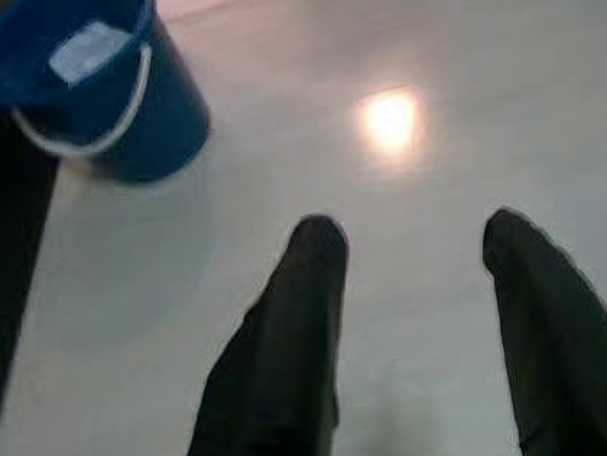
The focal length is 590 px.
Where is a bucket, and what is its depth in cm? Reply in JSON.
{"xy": [81, 58], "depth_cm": 95.2}
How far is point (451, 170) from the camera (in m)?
0.882
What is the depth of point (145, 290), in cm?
87.4
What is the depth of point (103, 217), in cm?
96.2
